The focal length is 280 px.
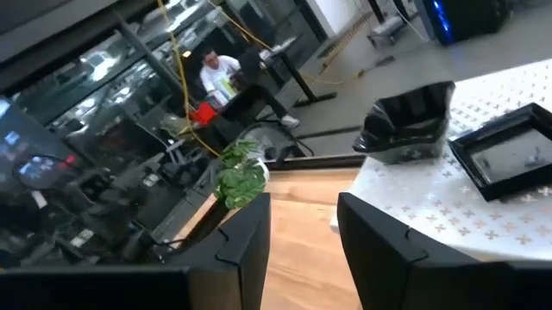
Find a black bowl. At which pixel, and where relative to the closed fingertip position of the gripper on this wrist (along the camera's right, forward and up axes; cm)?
[405,120], offset (12.8, 20.1, 5.6)

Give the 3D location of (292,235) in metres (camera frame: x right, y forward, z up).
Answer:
(0.021, 0.524, -0.152)

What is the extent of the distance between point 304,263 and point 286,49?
8.982 ft

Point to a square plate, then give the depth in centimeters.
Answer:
(509, 155), 20.0 centimeters

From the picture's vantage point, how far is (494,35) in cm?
215.5

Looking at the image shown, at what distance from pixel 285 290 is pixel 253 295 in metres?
0.405

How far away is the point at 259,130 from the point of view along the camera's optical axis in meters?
2.243

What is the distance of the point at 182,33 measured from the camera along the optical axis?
366.5 cm

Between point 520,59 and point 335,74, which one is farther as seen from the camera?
point 335,74

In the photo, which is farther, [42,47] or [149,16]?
[149,16]

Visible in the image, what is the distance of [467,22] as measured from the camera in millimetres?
2265

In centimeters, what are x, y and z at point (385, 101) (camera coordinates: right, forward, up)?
(11.9, 31.9, 6.1)

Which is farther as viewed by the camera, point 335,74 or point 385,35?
point 335,74

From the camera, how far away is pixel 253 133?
7.293ft

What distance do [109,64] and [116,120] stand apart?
66.7cm

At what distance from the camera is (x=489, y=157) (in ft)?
0.686

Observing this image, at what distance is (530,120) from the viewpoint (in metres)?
0.205

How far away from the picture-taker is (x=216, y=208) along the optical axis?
2.541ft

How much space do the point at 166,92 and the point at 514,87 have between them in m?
3.757
